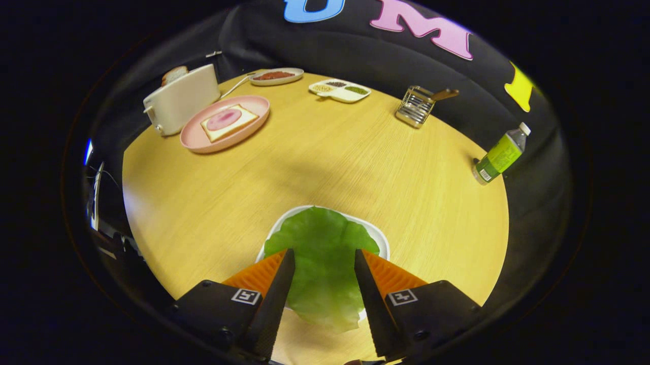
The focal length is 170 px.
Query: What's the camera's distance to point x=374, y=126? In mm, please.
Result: 325 mm
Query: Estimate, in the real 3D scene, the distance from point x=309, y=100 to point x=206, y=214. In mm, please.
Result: 380 mm
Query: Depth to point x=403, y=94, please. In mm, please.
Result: 437 mm
